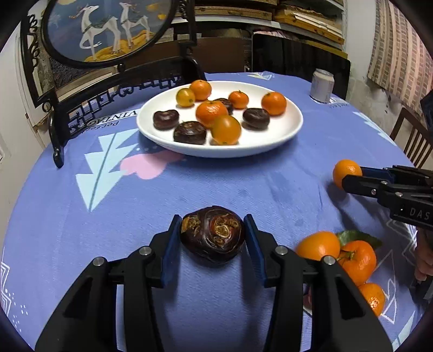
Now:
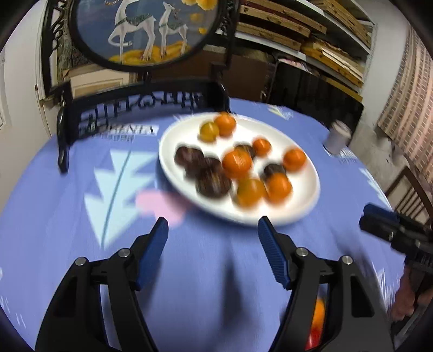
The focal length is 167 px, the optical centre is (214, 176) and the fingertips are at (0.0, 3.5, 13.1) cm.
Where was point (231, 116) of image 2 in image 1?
[205, 82]
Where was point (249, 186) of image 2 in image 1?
[221, 122]
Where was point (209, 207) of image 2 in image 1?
[186, 149]
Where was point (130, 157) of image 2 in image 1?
[116, 136]
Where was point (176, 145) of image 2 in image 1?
[154, 113]
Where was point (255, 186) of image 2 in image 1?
[228, 122]
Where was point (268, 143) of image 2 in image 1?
[243, 93]
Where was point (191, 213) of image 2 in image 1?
[171, 163]
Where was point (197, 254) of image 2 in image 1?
[178, 195]
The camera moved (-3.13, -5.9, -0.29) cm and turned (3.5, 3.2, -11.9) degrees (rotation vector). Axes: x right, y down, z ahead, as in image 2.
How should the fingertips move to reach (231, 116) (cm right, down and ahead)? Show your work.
In image 1: (205, 82)
Lens distortion: too large to triangulate
Estimated depth ≈ 30.6 cm
Right of the camera ≈ 3.3 cm
Down from the camera ≈ -11.6 cm
From the fingertips = (right, down, depth) - fingertips = (3.3, -11.6, 30.6) - (0.0, 3.5, 13.1) = (3.3, -15.1, 17.5) cm
Between the fingers? no
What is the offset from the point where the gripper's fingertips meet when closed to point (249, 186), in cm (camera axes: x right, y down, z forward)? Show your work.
In image 1: (221, 122)
Lens distortion: small
Corrected for the turn = (221, 122) rotated by (-3.5, -3.2, 11.9) degrees = (221, 135)
Parallax in y = 135 - 186 = -51 px
Pixels from centre = 135 - 176 = -41 px
Depth = (focal length × move down - pixels from centre × move ahead) / parallax = (167 × (-5.9) - (-41) × (-0.29)) / (-51) = (-985.3 - 11.89) / (-51) = -997.19 / (-51) = 19.6 cm
Right of the camera = (x - centre x) × depth / focal length = (249 - 214) × 19.6 / 167 = 4.1 cm
Down from the camera = (y - centre y) × depth / focal length = (186 - 176) × 19.6 / 167 = 1.2 cm
From the fingertips = (right, down, depth) - fingertips = (4.1, 1.2, 19.6) - (0.0, 3.5, 13.1) = (4.1, -2.3, 6.5) cm
Between the fingers? no
